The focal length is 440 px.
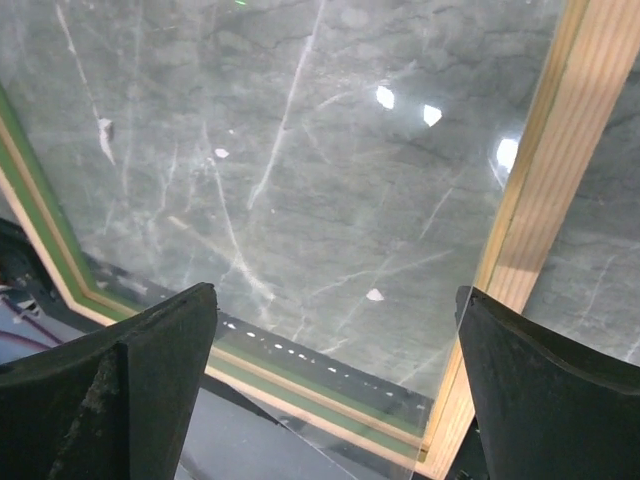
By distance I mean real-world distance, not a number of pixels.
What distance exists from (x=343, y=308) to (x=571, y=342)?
0.164 m

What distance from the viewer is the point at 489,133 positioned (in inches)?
5.89

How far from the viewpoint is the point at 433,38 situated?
0.140 m

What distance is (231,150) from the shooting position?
0.215 m

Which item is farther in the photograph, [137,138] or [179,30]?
[137,138]

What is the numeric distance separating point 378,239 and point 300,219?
0.042 m

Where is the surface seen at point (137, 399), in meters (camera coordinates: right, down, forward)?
(-0.040, 0.035, 0.098)

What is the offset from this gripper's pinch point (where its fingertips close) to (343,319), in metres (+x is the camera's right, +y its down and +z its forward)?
(0.009, 0.028, 0.105)

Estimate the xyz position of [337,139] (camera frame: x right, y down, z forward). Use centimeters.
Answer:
(0.8, -4.2, 18.2)

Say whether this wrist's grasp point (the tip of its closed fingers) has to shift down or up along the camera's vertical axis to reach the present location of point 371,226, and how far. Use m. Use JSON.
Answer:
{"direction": "up", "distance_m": 0.024}

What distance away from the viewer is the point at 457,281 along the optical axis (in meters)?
0.196

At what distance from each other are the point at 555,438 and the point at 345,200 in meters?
0.140

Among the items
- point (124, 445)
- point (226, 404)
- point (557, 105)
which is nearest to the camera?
point (124, 445)

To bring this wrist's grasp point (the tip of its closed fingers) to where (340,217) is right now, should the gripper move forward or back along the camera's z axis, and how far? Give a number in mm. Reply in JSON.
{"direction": "forward", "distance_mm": 58}

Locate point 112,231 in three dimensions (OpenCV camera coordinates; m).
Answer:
(-0.147, -0.006, 0.318)

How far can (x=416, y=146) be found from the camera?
0.166m

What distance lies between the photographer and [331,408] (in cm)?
30.2

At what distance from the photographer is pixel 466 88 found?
0.145 m

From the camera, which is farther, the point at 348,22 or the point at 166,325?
the point at 348,22

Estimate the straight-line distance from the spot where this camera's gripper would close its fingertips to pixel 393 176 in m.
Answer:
0.060

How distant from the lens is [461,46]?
138 mm

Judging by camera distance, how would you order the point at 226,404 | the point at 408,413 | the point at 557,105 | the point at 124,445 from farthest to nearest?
the point at 226,404
the point at 408,413
the point at 557,105
the point at 124,445

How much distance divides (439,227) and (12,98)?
270mm

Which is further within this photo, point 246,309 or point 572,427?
point 246,309

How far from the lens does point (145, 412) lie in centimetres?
10.2

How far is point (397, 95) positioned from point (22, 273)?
0.418m
